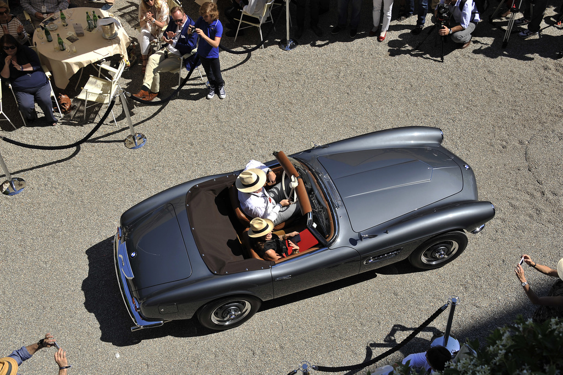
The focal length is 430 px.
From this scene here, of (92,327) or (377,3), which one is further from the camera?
(377,3)

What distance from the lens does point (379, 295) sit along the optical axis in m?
5.37

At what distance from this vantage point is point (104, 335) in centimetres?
511

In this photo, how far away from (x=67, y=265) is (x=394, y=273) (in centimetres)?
430

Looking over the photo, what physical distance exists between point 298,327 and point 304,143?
3090 mm

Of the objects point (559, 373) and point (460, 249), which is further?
point (460, 249)

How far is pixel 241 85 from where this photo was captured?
8.02 m

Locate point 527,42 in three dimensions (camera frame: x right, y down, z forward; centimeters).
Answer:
(491, -289, 862)

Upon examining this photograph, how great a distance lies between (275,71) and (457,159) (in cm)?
400

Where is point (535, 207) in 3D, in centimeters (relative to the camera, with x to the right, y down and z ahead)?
(359, 28, 611)

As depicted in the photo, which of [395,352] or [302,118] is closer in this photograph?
[395,352]

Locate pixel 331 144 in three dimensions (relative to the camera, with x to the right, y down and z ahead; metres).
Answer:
(0.68, -0.58, 5.87)

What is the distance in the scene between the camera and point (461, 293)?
17.5ft

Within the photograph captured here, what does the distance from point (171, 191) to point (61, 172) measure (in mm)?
2485

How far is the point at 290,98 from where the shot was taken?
7758 mm

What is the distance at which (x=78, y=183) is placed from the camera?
6.63 m

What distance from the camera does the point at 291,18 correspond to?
948cm

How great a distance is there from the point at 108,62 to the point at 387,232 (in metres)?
6.50

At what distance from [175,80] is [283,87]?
213cm

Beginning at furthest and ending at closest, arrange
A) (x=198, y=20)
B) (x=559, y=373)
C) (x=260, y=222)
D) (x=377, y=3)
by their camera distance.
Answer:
1. (x=377, y=3)
2. (x=198, y=20)
3. (x=260, y=222)
4. (x=559, y=373)

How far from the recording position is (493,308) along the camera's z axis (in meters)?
5.18

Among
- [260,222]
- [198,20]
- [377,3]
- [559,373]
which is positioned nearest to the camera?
[559,373]

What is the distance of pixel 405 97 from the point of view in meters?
7.68
